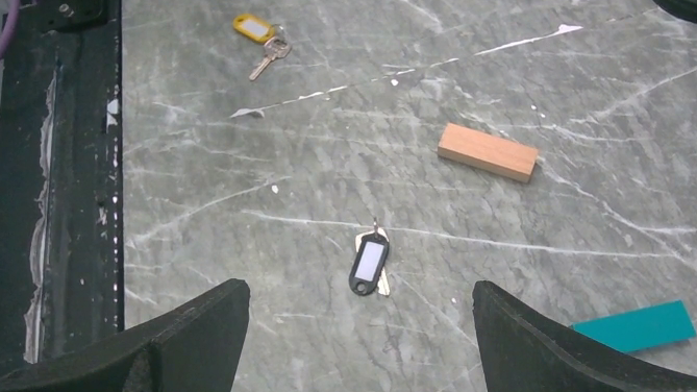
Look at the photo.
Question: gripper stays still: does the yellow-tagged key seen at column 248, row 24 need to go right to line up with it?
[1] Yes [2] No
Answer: 1

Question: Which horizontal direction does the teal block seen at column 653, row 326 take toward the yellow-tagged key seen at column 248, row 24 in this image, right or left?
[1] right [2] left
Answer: 2

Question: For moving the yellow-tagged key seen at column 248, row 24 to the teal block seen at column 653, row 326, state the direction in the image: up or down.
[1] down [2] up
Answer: 1

